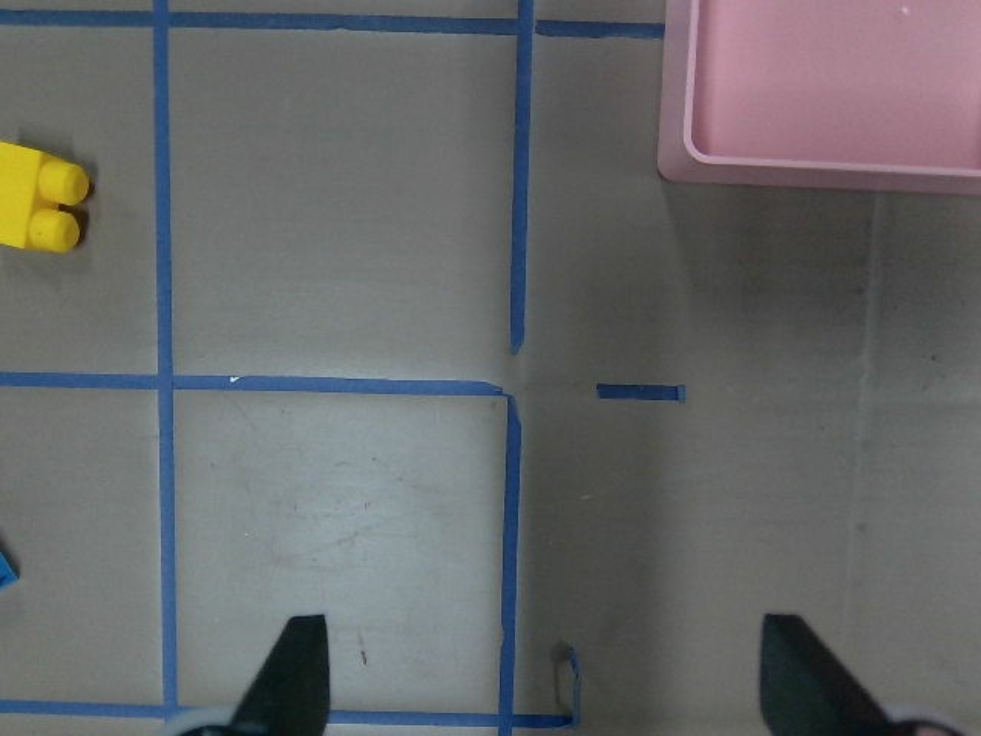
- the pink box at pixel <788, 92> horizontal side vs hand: Right.
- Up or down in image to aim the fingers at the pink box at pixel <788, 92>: Up.
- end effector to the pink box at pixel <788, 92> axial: 33cm.
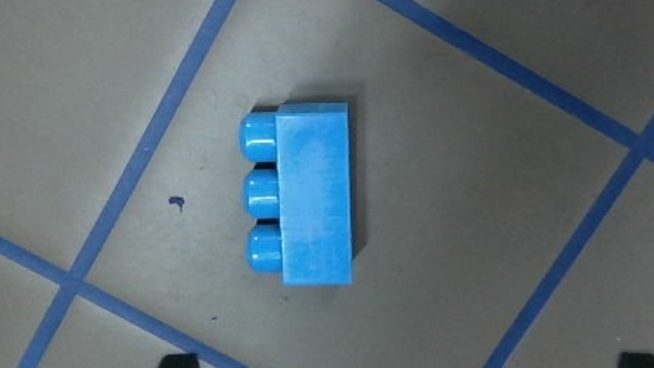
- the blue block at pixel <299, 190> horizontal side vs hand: Left.
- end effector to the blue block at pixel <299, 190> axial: 20cm.
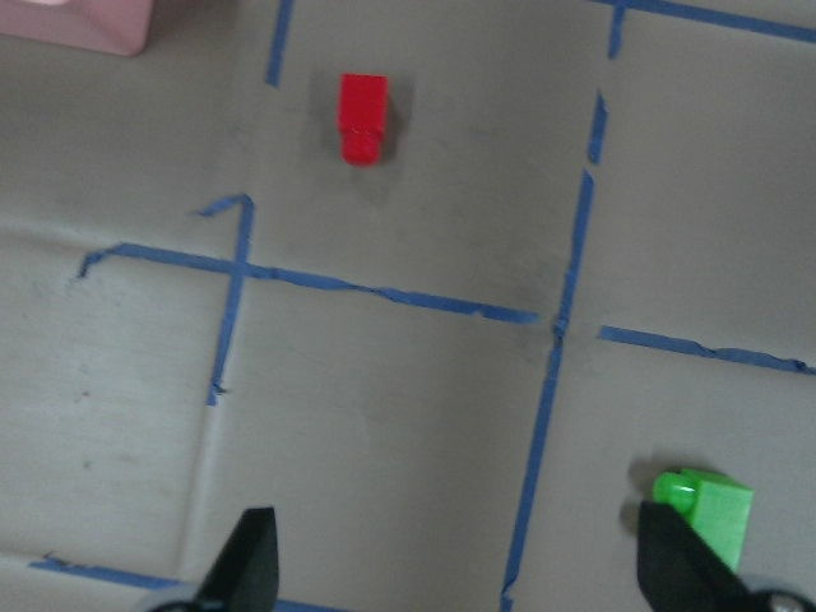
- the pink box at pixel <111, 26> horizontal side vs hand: Left.
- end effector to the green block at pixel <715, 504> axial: 24cm.
